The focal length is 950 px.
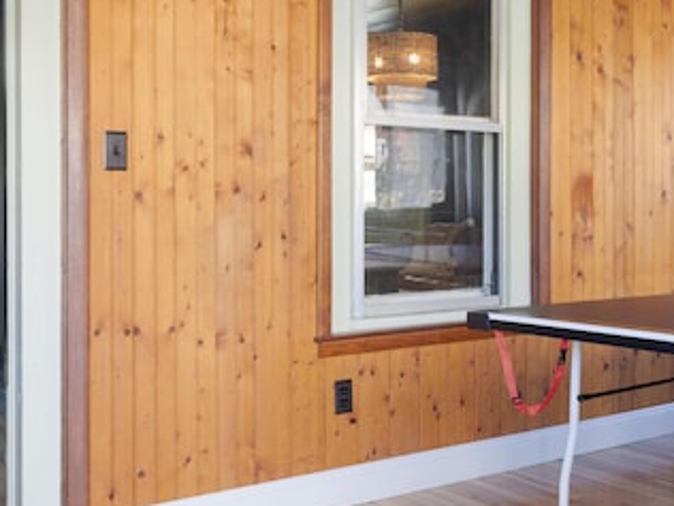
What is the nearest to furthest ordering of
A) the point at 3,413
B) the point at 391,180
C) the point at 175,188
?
the point at 175,188
the point at 391,180
the point at 3,413

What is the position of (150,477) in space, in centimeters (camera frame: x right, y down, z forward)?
(-57, 69, 306)

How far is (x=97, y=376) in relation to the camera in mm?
2957

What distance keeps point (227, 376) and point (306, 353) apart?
0.30 metres

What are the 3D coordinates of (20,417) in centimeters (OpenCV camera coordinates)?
(-93, 48, 294)

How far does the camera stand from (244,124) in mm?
3184

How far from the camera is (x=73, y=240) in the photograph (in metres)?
2.91

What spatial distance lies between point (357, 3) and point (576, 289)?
5.19 feet

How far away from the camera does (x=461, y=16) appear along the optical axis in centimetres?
381

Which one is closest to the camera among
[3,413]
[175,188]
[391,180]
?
[175,188]

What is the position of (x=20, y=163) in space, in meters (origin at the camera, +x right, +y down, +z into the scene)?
(-0.92, -0.26, 2.86)

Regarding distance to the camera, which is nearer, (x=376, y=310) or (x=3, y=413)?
(x=376, y=310)

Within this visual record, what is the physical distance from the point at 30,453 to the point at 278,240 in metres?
1.00

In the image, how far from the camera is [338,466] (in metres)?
3.43

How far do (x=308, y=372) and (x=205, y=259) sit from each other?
1.84ft

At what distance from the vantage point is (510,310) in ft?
9.22

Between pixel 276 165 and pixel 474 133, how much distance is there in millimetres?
997

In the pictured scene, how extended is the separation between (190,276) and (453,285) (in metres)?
1.19

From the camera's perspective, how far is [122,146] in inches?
117

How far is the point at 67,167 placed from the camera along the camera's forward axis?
289 centimetres

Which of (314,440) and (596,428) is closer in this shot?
(314,440)

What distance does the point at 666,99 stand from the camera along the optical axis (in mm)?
4405
